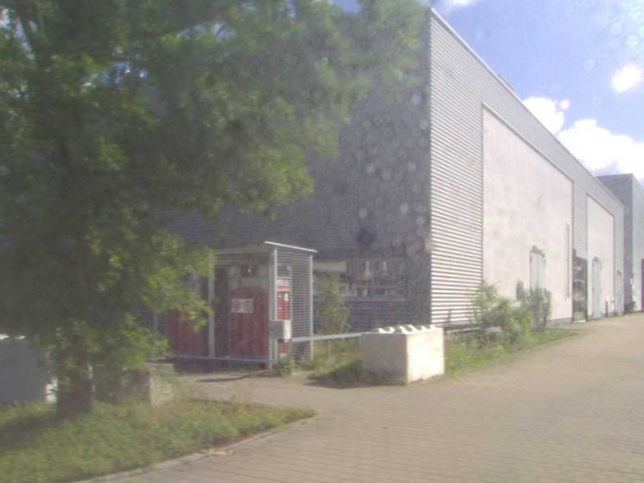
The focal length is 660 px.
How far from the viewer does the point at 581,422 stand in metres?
7.51

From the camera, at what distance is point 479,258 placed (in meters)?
21.3

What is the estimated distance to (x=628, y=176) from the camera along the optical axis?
60891 mm

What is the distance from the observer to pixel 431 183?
1781 centimetres

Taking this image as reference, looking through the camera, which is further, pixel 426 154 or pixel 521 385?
pixel 426 154

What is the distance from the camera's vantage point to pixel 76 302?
20.7 ft

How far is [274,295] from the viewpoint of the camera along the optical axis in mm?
12134

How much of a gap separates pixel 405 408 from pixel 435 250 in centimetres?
989

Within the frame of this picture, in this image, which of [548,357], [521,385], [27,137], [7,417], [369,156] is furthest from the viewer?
[369,156]

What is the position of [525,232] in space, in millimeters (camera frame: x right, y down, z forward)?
(8085, -327, 26720)

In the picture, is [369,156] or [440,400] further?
[369,156]

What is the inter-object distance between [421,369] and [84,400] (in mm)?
5575

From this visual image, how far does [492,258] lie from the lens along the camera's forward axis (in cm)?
2277

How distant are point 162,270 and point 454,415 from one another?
12.4 feet

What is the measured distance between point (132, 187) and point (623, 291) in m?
54.1

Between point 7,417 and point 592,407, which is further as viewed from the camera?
point 592,407

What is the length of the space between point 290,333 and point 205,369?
2.14 metres

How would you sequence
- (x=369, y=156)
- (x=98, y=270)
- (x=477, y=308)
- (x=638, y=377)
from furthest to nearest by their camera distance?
(x=369, y=156) → (x=477, y=308) → (x=638, y=377) → (x=98, y=270)

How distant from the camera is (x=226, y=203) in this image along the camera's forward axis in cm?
797

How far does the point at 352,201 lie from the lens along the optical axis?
1899 cm

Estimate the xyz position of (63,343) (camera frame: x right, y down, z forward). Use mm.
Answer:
(-2514, 952, 6372)

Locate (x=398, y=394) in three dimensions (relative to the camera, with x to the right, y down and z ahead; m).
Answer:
(1.08, 2.09, 9.32)

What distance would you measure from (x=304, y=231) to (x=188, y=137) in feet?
44.0
